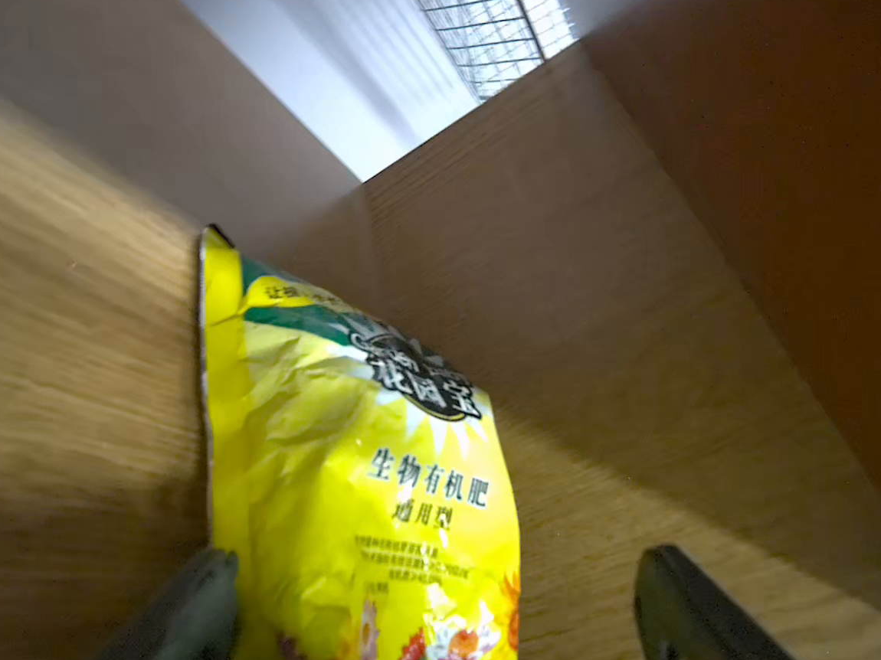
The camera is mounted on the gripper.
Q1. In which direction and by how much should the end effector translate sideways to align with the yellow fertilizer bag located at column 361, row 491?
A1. 0.5 in to the left

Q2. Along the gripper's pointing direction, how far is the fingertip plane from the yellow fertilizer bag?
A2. 0.4 in

